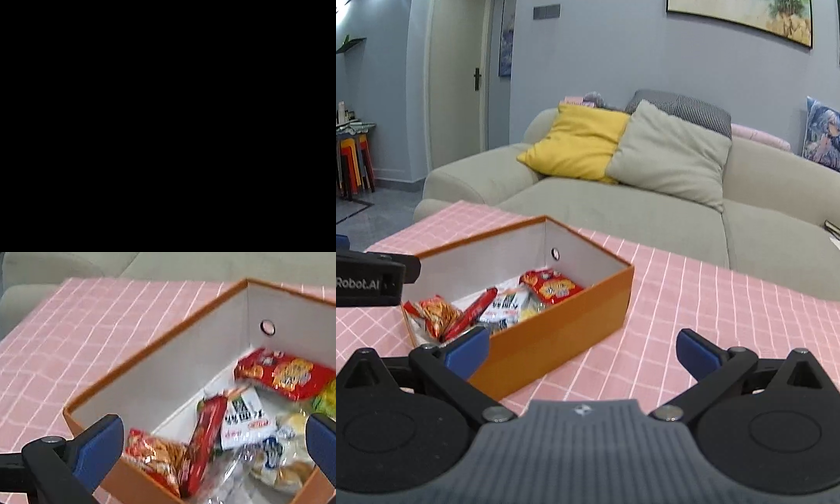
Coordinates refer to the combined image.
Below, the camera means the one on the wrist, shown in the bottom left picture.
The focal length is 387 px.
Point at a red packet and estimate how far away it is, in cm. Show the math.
Position in the image: (284, 374)
Edge pixels: (238, 360), (325, 388)
Size in the image = √((325 − 238)² + (388 − 360)²) = 91 px
True size ≈ 11.5 cm
Distance = focal length × true size ÷ size in the image = 387 × 11.5 ÷ 91 = 48.9 cm
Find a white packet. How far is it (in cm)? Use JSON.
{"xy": [246, 418], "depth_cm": 40.3}
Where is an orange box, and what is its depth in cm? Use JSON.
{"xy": [150, 493], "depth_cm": 26.9}
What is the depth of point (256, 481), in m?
0.34
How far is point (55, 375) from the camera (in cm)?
53.3
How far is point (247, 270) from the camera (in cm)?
77.2
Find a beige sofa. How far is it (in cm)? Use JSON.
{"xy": [264, 252], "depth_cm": 83.0}
